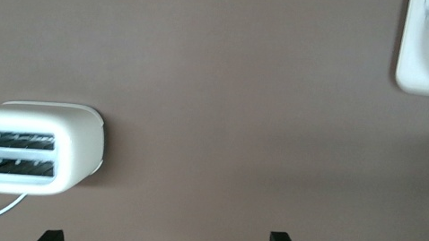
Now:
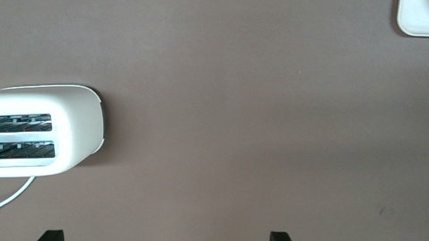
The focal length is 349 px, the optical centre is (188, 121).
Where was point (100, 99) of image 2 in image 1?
[102, 122]
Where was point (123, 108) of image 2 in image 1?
[124, 133]
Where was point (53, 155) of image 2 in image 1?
[51, 174]
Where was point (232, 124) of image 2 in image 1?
[230, 159]
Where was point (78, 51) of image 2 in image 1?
[86, 73]
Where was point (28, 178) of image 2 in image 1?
[21, 194]
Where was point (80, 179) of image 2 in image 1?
[73, 199]
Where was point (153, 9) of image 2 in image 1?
[163, 40]
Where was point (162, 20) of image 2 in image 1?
[171, 51]
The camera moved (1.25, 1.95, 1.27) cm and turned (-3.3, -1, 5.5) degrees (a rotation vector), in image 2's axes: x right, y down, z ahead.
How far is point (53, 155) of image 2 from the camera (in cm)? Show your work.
In image 1: (51, 174)
Lens distortion: small
Without the rotation = (51, 174) rotated by (3.3, 1, -5.5) degrees = (64, 166)
Shift in x = 64 - 53 = 11 px
Pixels from centre = 64 - 188 = -124 px
Depth = (focal length × move right - pixels from centre × move ahead) / shift = (349 × 1.25 - (-124) × 1.27) / 11 = (436.25 - (-157.48)) / 11 = 593.73 / 11 = 54.0 cm
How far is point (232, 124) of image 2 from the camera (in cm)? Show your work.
In image 1: (230, 159)
Lens distortion: small
Without the rotation = (230, 159) rotated by (3.3, 1, -5.5) degrees = (238, 134)
Shift in y = 134 - 124 = 10 px
Pixels from centre = 134 - 121 = 13 px
Depth = (focal length × move down - pixels from centre × move ahead) / shift = (349 × 1.95 - 13 × 1.27) / 10 = (680.55 - 16.51) / 10 = 664.04 / 10 = 66.4 cm
